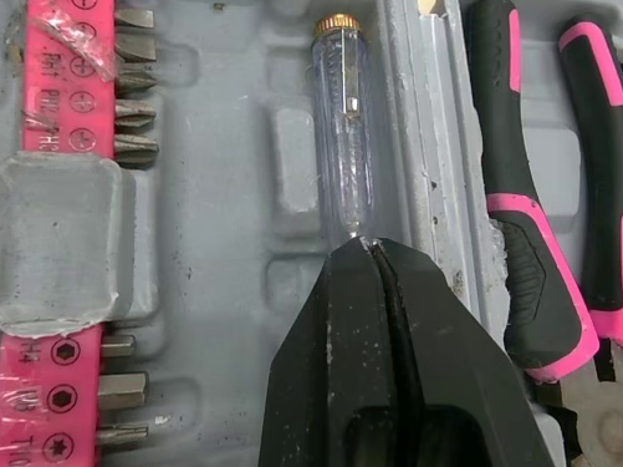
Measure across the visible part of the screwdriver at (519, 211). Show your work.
True size ~ 9.8 cm
Opposite edges: (470, 7), (559, 377)
Apparent size = sqrt((559 - 470)**2 + (377 - 7)**2) = 381 px
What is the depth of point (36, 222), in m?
0.088
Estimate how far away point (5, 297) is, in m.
0.085
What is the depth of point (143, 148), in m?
0.099
